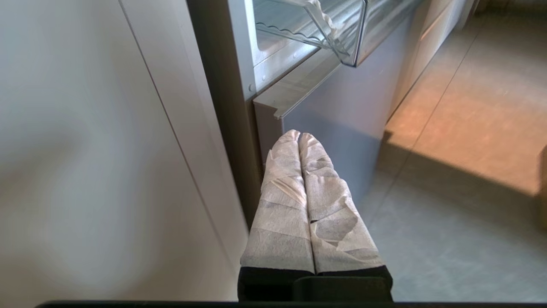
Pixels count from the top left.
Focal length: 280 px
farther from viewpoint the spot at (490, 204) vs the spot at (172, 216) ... The spot at (490, 204).
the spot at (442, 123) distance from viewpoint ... 145.9 cm.
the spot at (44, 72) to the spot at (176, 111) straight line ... 12.3 cm.
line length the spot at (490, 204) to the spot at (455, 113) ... 59.0 cm.
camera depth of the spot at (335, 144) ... 56.5 cm.
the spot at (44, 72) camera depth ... 19.6 cm.
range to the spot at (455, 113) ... 150.4 cm.
